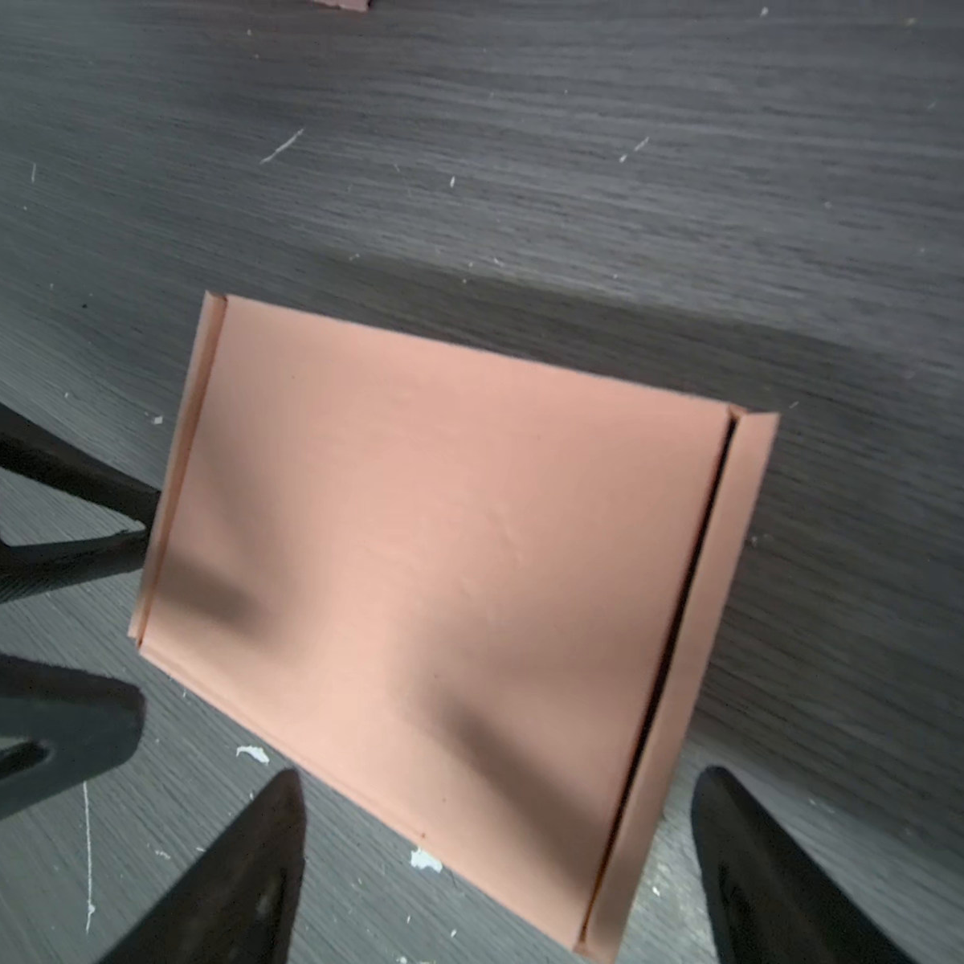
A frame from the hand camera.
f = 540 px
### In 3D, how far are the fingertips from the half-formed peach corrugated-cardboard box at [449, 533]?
49 millimeters.

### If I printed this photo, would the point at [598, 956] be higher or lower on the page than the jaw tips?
Lower.

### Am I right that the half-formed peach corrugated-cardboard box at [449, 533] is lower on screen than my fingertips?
No.

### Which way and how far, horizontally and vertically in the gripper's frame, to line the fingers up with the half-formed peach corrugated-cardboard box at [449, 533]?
10 millimeters to the left and 25 millimeters up.

